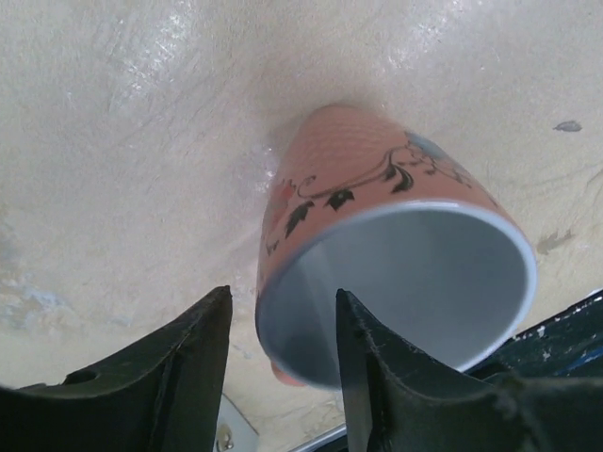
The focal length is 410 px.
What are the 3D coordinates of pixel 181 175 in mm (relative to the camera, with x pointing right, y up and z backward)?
(-59, 25, -199)

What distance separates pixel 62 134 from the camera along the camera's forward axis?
18.2 cm

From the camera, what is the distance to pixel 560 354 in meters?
0.31

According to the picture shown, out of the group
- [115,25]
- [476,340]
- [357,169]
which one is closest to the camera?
[357,169]

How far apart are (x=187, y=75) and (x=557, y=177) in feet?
0.65

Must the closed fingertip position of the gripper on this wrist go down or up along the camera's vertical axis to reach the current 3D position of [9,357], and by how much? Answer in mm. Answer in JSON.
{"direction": "down", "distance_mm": 61}

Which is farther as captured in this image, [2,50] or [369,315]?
[2,50]

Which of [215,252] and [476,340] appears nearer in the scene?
[476,340]

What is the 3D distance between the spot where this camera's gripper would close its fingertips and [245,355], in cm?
15.5

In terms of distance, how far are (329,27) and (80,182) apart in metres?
0.14

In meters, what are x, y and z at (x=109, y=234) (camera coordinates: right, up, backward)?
(-0.102, -0.005, -0.215)

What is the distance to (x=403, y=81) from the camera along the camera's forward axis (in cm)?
18.0

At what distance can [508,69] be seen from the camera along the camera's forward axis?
7.12 inches

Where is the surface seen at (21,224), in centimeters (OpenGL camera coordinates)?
(-14.4, 0.1, -20.7)

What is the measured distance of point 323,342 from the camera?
5.81 inches

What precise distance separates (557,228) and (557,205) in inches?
0.71

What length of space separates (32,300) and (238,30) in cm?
19.7

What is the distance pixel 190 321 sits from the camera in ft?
0.35

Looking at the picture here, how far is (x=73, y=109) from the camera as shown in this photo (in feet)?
0.58

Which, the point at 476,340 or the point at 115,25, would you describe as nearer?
the point at 476,340

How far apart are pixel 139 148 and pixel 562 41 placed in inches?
7.71

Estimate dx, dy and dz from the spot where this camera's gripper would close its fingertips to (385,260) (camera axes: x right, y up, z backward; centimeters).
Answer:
(4.1, 1.1, -1.8)

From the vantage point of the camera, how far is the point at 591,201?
0.752 ft

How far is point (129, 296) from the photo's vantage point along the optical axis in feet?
0.79

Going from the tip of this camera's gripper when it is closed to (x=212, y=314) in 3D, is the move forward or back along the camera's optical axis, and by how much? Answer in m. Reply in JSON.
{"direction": "back", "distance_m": 0.035}

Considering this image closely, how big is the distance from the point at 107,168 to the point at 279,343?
12.6 centimetres

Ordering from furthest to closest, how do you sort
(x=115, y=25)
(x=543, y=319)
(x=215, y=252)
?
(x=543, y=319), (x=215, y=252), (x=115, y=25)
